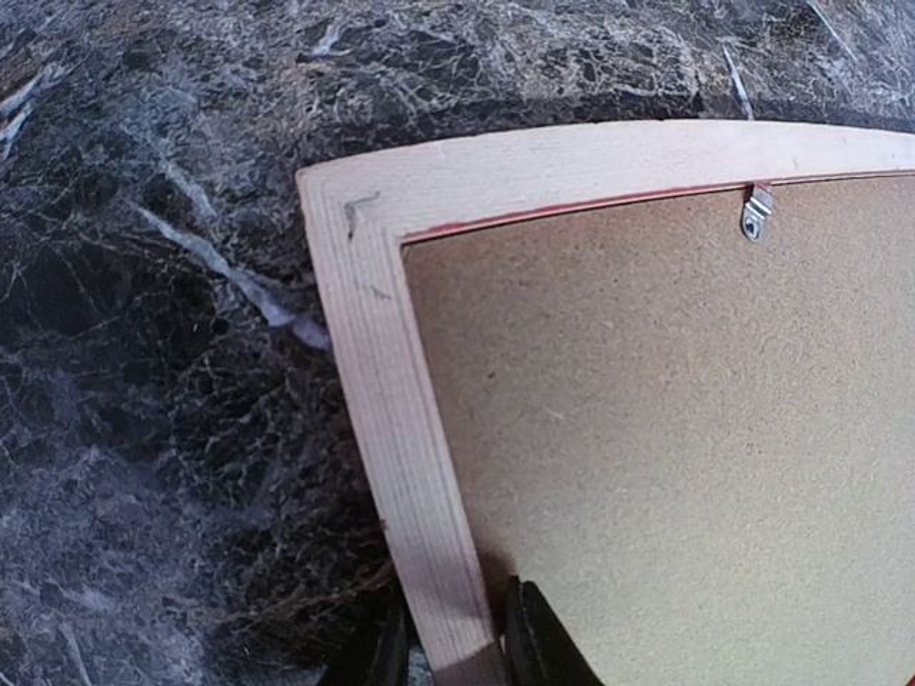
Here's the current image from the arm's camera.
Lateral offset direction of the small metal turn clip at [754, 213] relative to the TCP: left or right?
right
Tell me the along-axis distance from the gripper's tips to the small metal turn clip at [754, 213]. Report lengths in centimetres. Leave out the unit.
5.3
